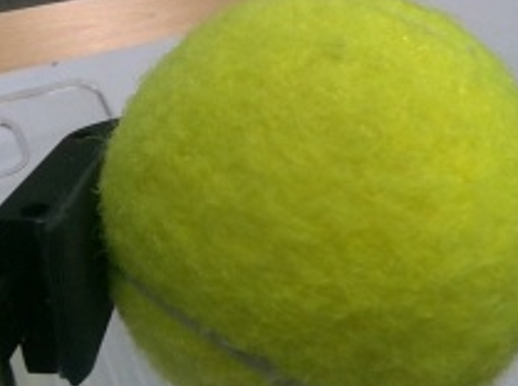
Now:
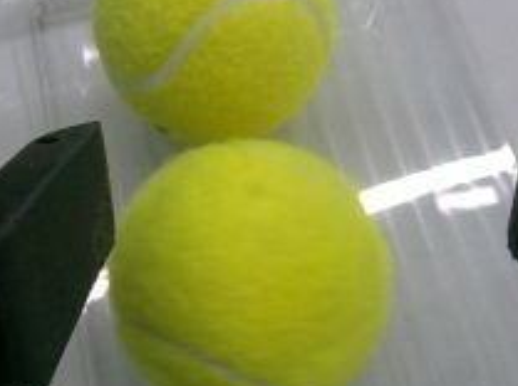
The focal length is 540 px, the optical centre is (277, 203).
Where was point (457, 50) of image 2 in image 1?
hidden
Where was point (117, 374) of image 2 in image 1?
out of view
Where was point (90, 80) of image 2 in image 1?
out of view
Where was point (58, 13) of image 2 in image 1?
out of view
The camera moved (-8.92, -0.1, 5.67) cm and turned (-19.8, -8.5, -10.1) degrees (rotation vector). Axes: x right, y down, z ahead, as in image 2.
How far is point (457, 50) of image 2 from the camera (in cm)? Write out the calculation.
Match in image 1: hidden, so can't triangulate
Estimated depth ≈ 19.7 cm
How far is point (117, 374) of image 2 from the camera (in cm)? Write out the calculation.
Match in image 1: out of view, so can't triangulate
Estimated depth ≈ 15.4 cm
